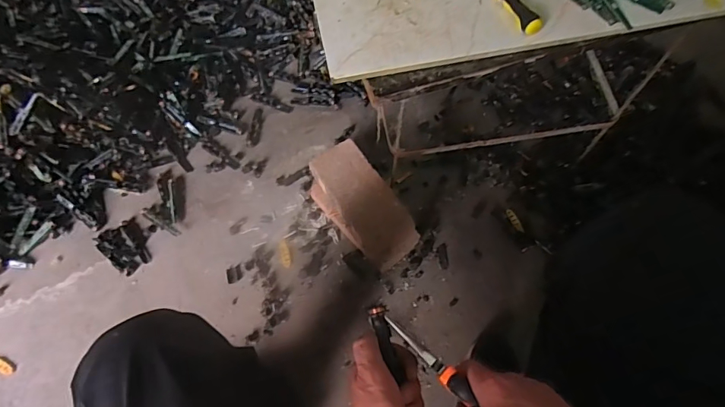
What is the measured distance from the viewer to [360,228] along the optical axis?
794 mm

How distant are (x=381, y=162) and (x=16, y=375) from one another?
0.75 metres

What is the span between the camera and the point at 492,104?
97.2 centimetres

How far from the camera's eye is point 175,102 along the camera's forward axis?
93.3 centimetres

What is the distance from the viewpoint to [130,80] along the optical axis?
90.4 centimetres

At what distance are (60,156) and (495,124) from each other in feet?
2.88

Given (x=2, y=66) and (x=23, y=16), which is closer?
(x=2, y=66)

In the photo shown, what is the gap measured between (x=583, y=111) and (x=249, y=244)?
72.9 centimetres

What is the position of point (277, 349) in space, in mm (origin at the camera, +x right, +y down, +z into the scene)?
(-149, 257, 777)

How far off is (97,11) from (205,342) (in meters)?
1.01

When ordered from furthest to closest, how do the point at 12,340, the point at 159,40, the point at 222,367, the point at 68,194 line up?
the point at 159,40, the point at 68,194, the point at 12,340, the point at 222,367

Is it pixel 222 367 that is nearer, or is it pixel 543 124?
pixel 222 367

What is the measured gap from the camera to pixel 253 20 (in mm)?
1041

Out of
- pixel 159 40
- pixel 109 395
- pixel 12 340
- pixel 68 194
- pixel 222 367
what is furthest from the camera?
pixel 159 40

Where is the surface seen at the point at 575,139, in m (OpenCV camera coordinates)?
(0.432, -0.130, 0.895)

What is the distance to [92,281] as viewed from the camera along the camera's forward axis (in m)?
0.82

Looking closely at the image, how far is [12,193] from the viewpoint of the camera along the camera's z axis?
2.668ft

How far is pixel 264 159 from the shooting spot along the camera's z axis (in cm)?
93.5

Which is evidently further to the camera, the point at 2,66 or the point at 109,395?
the point at 2,66

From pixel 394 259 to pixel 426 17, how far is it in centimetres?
44.4

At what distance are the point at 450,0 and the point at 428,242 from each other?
0.46 m

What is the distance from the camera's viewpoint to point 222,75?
3.162 ft

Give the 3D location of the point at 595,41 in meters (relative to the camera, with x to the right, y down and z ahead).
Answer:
(0.273, -0.190, 0.518)
